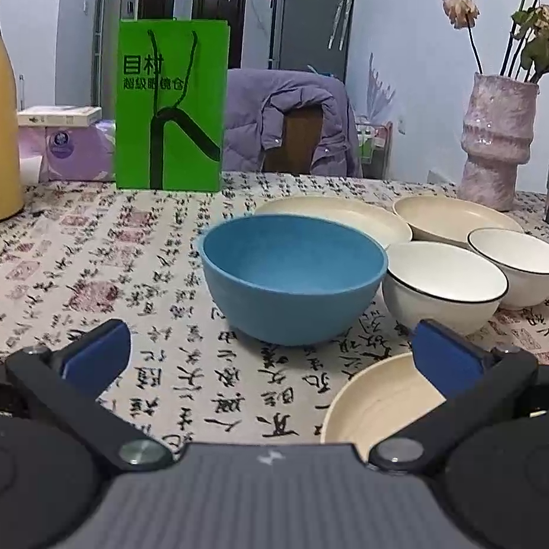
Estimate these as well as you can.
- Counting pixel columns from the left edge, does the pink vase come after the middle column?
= yes
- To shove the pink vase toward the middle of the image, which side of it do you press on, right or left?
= right
